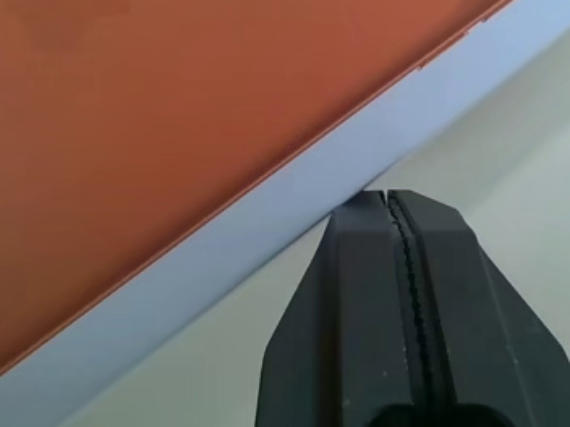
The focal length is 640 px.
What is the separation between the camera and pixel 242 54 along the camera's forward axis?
0.320 ft

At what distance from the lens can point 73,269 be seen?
9.1cm

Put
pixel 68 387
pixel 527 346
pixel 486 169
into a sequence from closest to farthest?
pixel 527 346, pixel 68 387, pixel 486 169

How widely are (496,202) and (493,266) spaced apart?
5.5 cm

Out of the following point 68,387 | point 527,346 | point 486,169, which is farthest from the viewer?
point 486,169

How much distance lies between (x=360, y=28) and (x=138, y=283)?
51 millimetres

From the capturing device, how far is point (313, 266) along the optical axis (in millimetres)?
84

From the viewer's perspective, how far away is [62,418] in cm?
8.8

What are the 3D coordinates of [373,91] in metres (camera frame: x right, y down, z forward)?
(0.014, -0.019, 0.096)

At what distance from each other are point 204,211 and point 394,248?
0.029 m

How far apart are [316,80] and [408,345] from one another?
0.151 feet

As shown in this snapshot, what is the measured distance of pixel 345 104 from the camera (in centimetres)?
9.6

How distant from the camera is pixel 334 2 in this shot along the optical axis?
0.100 metres

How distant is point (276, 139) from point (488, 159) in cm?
5.7

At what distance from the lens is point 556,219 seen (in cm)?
13.1

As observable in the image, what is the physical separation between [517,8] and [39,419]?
92 millimetres

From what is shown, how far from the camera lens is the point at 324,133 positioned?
0.093m

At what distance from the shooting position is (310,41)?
3.88 inches

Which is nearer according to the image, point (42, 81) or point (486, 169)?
point (42, 81)

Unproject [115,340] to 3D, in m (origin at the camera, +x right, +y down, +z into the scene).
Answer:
(-0.022, 0.017, 0.087)

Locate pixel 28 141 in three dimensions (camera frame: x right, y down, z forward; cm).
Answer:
(-3.6, -1.0, 9.3)

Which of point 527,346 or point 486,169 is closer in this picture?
point 527,346
